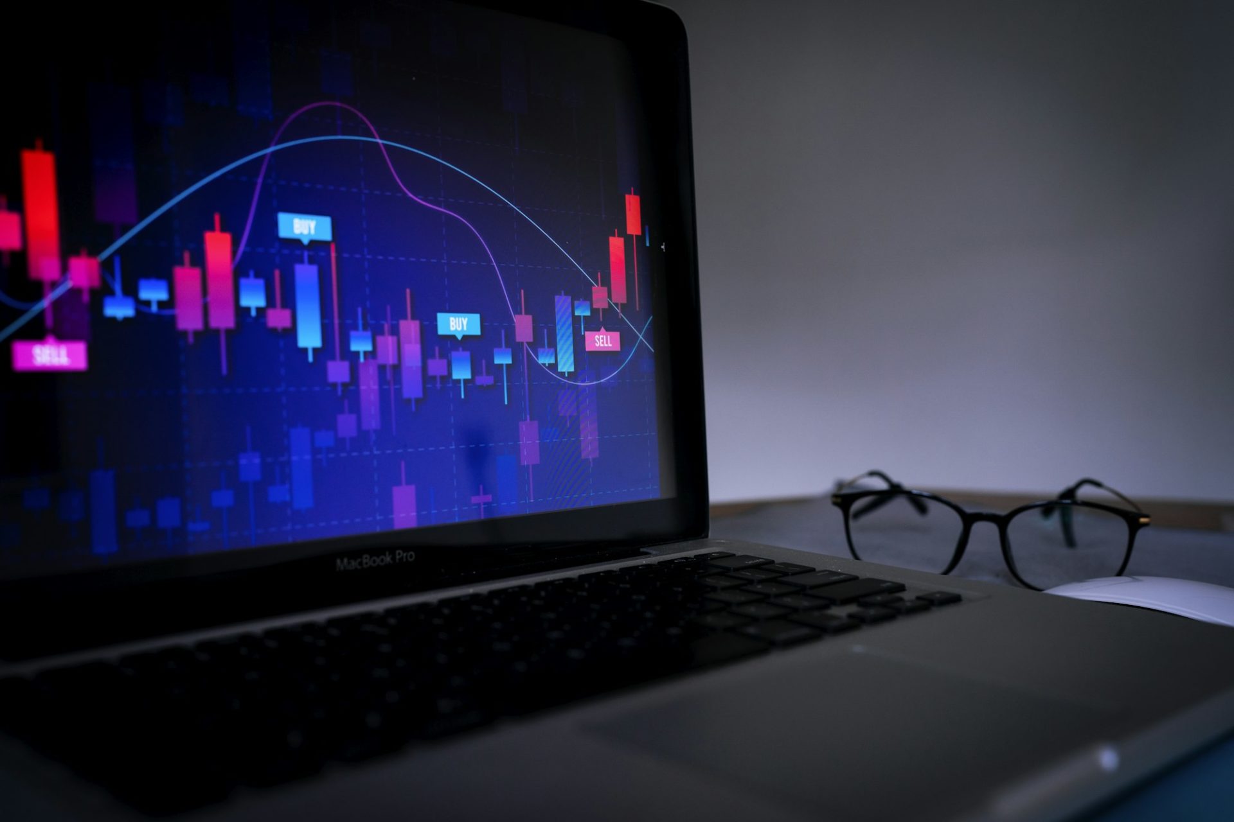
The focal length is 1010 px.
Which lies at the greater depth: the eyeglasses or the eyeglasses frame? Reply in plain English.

Ranking the eyeglasses and the eyeglasses frame by depth, the farther comes out as the eyeglasses.

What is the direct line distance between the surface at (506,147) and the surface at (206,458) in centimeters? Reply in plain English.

From the surface at (506,147) to the surface at (206,458) it is 13 cm.

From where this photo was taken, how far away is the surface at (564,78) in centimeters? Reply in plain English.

As far as I can tell, the surface at (564,78) is 32 cm from the camera.

